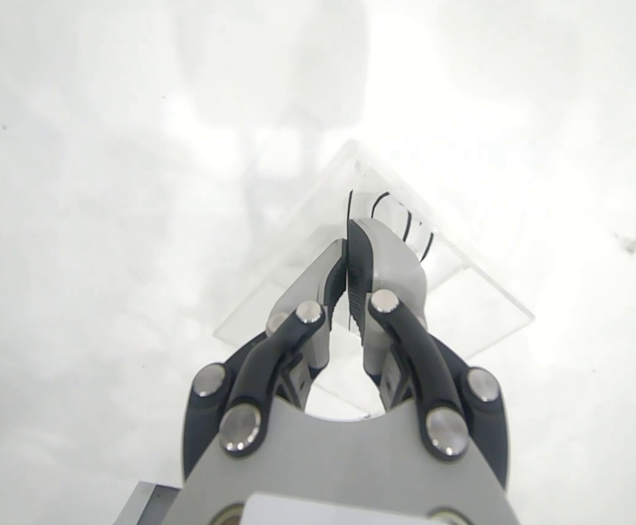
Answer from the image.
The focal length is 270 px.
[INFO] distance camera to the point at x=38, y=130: 12.0 cm
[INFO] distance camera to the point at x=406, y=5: 8.3 cm
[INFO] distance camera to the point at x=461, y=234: 13.0 cm
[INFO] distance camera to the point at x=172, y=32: 9.5 cm
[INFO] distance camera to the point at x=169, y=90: 10.6 cm
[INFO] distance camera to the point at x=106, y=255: 15.3 cm
